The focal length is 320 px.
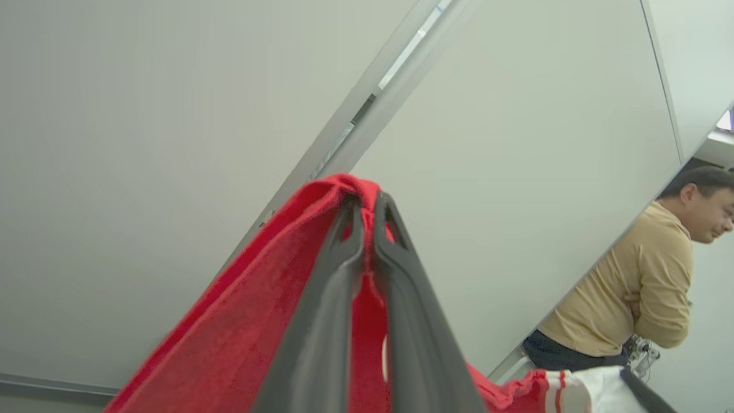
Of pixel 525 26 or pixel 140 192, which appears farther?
pixel 525 26

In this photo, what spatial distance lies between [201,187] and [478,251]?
63.4 cm

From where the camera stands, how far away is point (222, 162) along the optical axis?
0.432m

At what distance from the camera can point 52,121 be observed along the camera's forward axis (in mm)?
326

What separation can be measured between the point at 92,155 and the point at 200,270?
0.227 m

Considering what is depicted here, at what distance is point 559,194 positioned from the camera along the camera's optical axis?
2.725 feet

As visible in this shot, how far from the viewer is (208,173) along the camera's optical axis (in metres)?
0.431

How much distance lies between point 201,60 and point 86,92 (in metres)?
0.131

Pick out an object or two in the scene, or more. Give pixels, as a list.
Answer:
- person (645,288)

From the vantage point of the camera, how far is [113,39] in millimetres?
314

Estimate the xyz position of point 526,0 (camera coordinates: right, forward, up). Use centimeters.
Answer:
(26.5, 51.0, 34.1)

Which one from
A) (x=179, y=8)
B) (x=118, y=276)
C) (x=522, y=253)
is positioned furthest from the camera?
(x=522, y=253)

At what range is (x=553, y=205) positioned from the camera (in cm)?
84.4

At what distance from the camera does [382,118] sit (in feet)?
1.659

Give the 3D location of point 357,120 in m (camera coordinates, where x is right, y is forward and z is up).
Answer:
(-0.016, 0.499, 0.137)

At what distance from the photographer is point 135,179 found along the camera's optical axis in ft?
1.294

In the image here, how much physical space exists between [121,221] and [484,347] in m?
1.061

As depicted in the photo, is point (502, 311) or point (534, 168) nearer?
point (534, 168)
